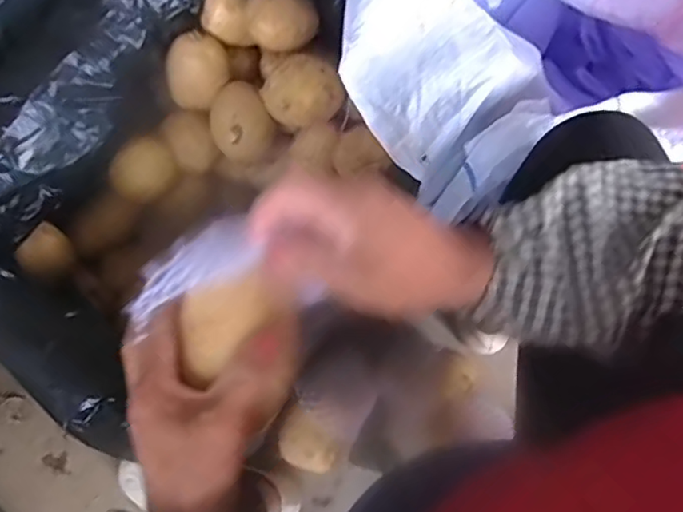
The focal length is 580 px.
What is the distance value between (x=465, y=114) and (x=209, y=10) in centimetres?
31.5

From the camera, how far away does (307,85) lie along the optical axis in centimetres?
62.4

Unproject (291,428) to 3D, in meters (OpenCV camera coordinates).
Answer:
(-0.059, 0.203, 0.673)

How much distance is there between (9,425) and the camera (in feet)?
2.44

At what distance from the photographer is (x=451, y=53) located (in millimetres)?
532

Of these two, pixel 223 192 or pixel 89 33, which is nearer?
pixel 89 33

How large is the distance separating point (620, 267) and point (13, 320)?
0.45m

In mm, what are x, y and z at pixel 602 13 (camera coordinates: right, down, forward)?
(272, -251, 621)

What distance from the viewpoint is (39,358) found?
1.578 feet

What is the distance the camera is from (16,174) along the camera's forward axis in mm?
546

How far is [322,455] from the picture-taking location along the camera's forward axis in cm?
68.0

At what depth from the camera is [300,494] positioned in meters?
0.71

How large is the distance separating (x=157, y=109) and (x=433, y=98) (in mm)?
315

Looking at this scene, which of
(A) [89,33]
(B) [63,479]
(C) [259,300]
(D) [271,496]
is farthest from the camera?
(B) [63,479]

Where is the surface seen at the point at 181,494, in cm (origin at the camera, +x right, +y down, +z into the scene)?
(-8.0, 11.9, 28.5)

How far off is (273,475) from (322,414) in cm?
10.4

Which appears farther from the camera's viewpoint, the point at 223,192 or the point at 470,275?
the point at 223,192

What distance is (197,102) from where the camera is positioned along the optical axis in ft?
2.23

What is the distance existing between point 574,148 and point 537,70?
174 millimetres

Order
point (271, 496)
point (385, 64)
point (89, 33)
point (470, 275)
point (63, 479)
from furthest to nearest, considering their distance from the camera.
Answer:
point (63, 479) → point (271, 496) → point (89, 33) → point (385, 64) → point (470, 275)

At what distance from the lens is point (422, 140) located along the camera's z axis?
526mm

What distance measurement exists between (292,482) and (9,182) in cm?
45.4

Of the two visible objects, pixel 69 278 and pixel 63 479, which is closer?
pixel 69 278
